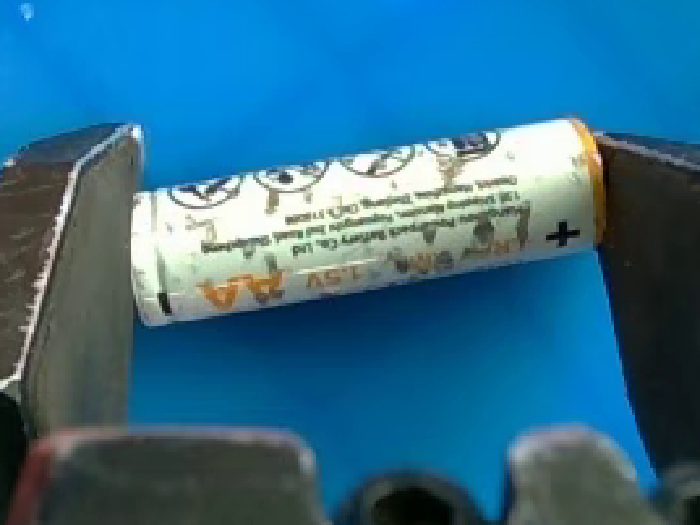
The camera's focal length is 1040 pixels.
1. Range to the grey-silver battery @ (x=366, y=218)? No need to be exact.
I'd say 4 inches.
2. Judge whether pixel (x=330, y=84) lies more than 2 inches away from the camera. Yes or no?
Yes
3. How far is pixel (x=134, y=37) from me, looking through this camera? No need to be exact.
4 inches.
